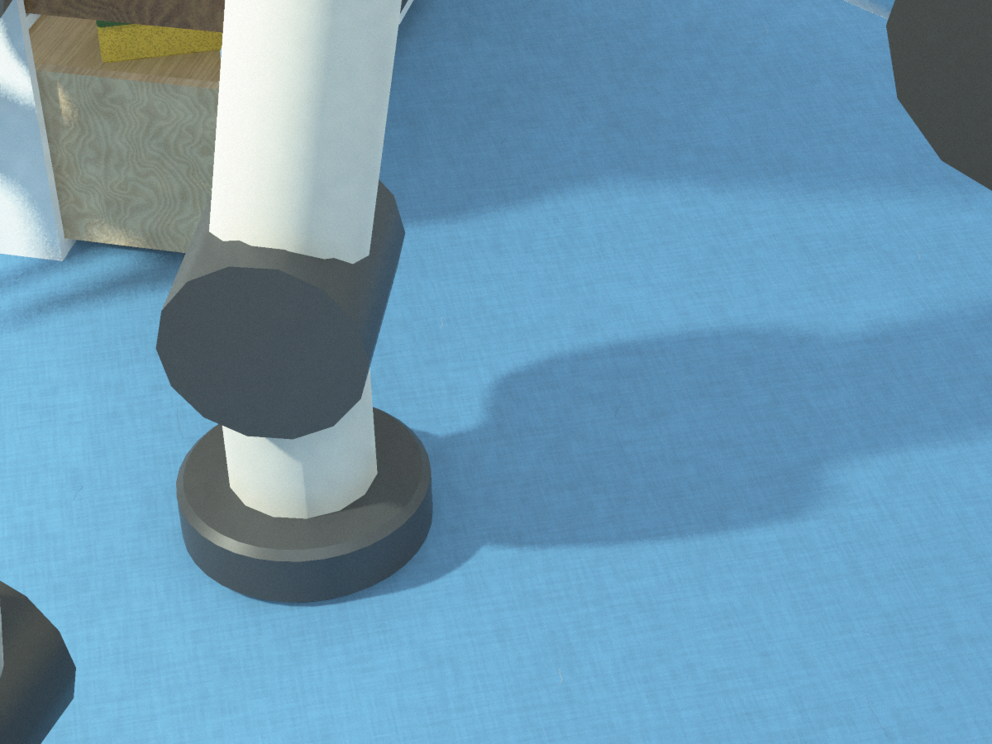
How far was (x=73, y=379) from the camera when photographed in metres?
1.186

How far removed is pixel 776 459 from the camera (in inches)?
43.97

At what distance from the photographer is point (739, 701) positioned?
977 mm

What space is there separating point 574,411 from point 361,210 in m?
0.253

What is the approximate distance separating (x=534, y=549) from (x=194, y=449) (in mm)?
182

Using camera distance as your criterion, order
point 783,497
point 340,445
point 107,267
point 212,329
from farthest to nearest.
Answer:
point 107,267
point 783,497
point 340,445
point 212,329

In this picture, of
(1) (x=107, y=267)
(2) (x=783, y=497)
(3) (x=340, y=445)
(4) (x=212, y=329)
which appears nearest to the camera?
(4) (x=212, y=329)

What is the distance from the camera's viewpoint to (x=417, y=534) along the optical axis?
3.449ft

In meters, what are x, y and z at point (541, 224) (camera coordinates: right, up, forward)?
(0.029, 0.092, 1.303)

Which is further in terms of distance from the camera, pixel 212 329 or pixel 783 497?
pixel 783 497

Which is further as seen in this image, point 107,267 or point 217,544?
point 107,267

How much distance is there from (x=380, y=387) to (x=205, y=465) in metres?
0.141

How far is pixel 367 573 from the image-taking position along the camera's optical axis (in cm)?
103.2

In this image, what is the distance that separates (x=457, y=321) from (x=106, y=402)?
0.208 meters

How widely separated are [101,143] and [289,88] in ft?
1.252

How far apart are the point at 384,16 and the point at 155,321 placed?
39.8 cm

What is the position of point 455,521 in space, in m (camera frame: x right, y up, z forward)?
(-0.021, -0.077, 1.082)

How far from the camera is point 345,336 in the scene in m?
0.941

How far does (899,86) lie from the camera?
515mm

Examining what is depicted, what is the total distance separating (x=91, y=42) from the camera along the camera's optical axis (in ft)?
4.862

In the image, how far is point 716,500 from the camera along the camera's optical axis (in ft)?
3.580

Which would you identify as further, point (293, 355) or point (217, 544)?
point (217, 544)

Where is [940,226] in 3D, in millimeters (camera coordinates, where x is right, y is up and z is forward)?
(274, 90, 1292)
